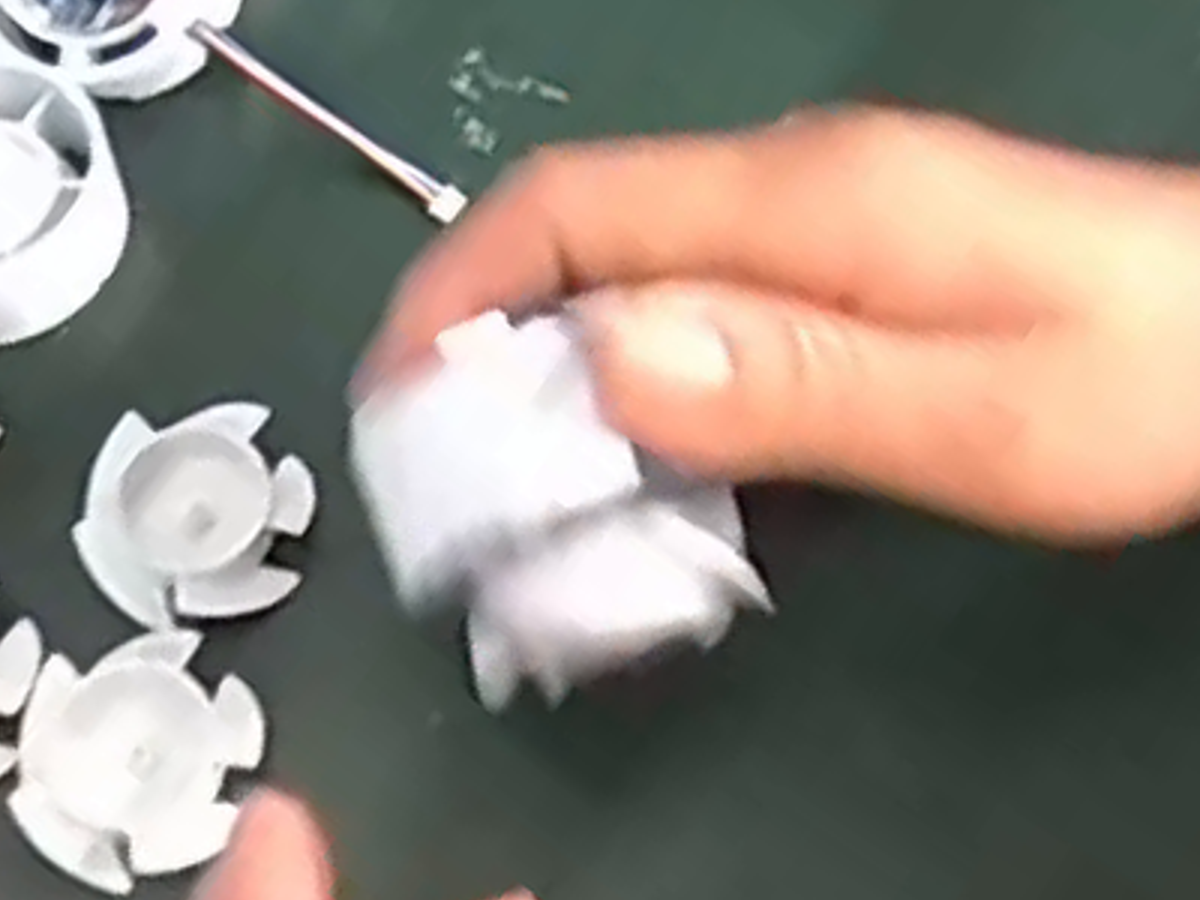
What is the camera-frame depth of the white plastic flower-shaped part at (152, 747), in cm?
29.2
